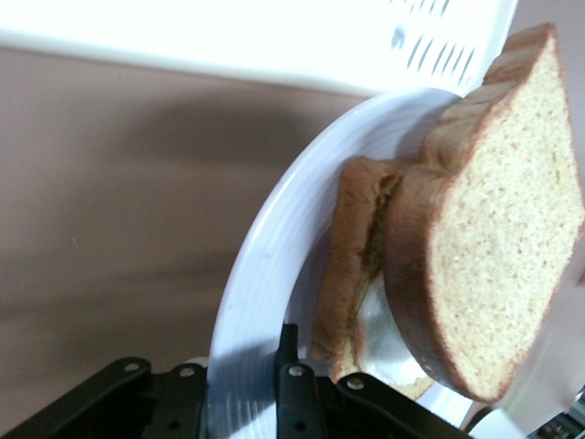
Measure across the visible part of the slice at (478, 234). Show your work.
True size ≈ 13.8 cm
Opposite edges: (420, 362), (559, 59)
Size in the image = √((559 - 420)² + (362 - 59)²) = 333 px
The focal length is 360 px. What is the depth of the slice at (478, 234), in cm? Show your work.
Depth = focal length × true size / size in the image = 360 × 13.8 / 333 = 14.9 cm
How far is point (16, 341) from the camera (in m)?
0.197
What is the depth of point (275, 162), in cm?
23.8
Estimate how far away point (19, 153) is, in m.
0.166
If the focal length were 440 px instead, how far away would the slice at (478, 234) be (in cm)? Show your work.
Depth = focal length × true size / size in the image = 440 × 13.8 / 333 = 18.2 cm
